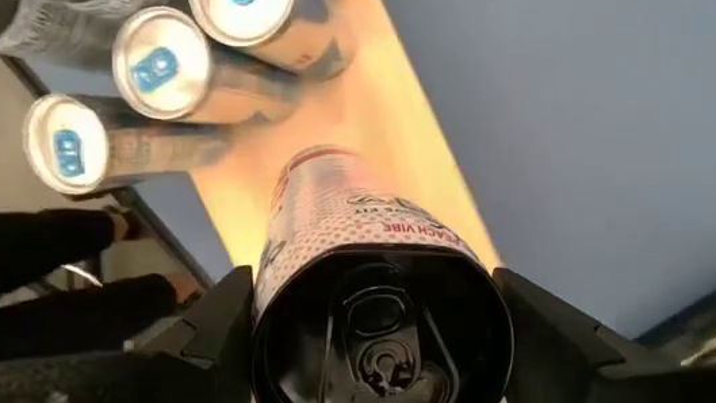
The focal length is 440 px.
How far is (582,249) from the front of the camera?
346mm

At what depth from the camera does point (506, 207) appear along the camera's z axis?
1.158 feet

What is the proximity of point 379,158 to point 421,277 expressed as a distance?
24.3cm

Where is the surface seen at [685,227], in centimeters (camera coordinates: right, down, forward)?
(24.2, 2.0, 33.0)

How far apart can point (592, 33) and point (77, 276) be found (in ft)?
4.343

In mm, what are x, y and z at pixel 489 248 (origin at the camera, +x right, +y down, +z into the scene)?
(94, 34, 317)

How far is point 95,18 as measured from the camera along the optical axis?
0.682 ft

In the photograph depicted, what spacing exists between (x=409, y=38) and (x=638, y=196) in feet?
0.692

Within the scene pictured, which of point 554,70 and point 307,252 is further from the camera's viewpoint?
point 554,70

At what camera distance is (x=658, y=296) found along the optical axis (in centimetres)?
34.0

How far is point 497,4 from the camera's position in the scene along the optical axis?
0.333m

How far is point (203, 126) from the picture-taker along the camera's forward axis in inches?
11.62

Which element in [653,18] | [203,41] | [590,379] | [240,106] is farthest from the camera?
[653,18]

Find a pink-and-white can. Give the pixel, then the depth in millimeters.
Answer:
[362, 261], 85 millimeters

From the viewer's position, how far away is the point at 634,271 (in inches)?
13.41

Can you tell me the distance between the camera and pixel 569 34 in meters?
0.327

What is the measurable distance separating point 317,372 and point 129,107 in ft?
0.682

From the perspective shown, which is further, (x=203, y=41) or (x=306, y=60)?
(x=306, y=60)
